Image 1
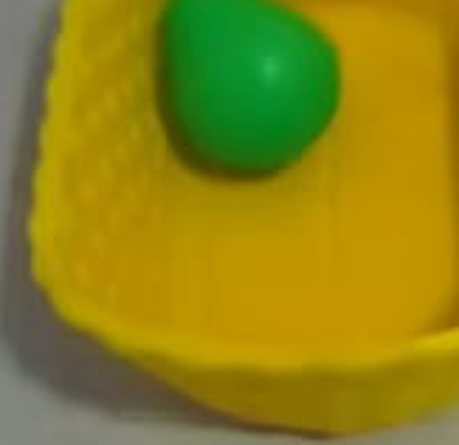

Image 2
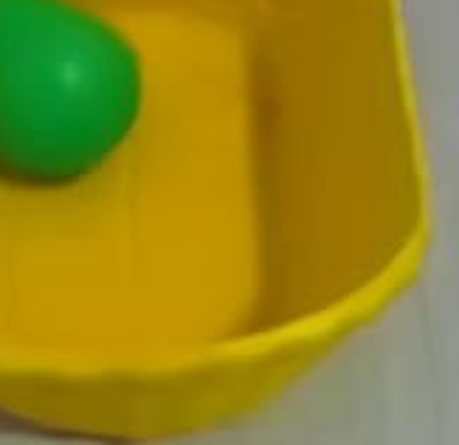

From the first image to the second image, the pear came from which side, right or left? right
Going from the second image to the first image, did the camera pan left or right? left
